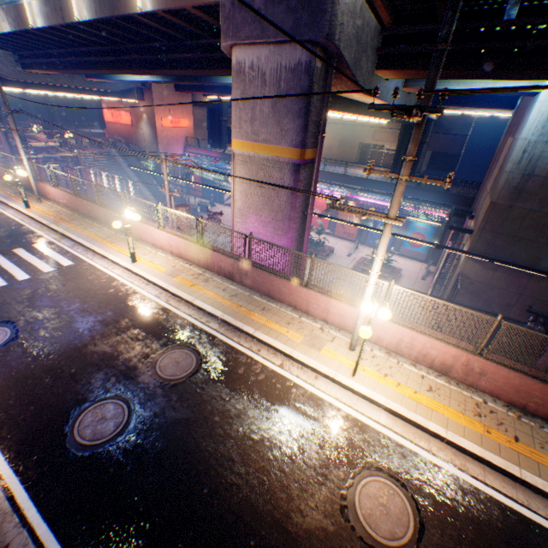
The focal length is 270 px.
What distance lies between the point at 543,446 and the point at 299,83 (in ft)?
37.2

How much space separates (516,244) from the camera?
1455 cm

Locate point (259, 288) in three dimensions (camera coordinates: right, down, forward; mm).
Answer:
(-575, 542, 10516)

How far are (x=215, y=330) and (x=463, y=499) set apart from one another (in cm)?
715

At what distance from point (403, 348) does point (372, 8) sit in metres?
11.2

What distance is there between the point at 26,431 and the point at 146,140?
41.6 meters

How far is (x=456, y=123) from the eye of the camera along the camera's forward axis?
38781 mm

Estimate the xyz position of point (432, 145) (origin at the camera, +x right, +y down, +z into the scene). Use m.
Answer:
(23.89, -19.39, 41.22)

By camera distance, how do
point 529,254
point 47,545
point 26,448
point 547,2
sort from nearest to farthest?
point 47,545 → point 26,448 → point 547,2 → point 529,254

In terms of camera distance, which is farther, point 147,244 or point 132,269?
point 147,244

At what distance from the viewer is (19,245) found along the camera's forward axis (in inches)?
510

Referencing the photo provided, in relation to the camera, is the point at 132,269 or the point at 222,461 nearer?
the point at 222,461

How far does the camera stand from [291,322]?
930cm

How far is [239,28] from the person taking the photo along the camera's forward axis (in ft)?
28.6

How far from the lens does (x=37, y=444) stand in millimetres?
5617

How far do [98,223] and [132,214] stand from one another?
5.83 m

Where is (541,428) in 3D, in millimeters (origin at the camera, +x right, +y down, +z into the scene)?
(6439, 3719, 6594)

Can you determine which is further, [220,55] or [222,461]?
[220,55]

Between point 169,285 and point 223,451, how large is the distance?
21.6 ft

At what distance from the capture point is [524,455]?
5.99 meters

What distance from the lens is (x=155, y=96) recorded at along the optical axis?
35.1 meters

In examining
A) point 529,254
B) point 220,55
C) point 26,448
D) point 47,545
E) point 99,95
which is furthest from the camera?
point 99,95

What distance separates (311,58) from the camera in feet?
26.5
